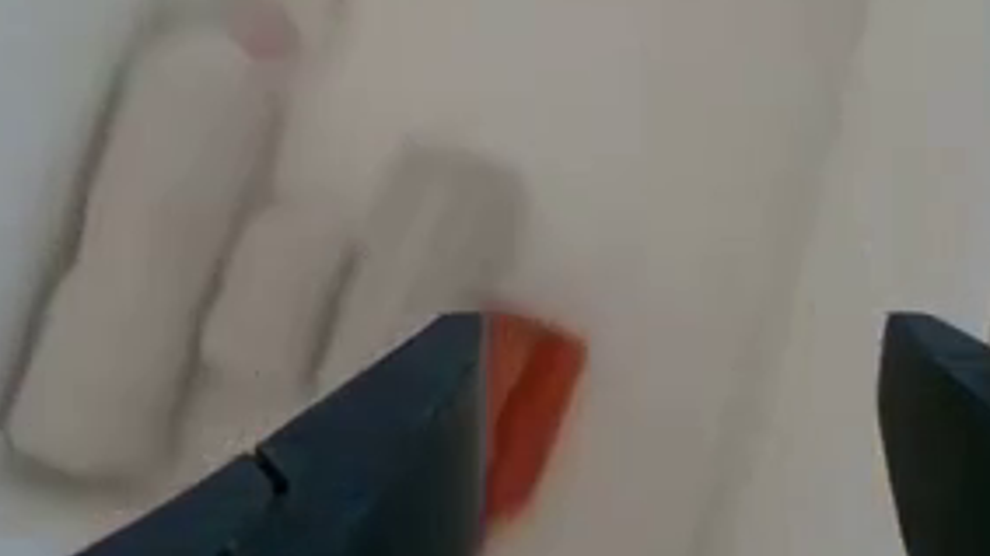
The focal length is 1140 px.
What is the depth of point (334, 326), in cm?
42.5
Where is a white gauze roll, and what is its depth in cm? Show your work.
Position in the image: (180, 166)
Edge pixels: (75, 472), (227, 33)
Size in the image = sqrt((227 - 75)^2 + (472 - 33)^2) = 465 px
Actual size ≈ 16.8 cm
Distance = focal length * actual size / size in the image = 1140 * 16.8 / 465 = 41.2 cm
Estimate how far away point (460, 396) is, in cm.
9.0
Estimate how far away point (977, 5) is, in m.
0.284
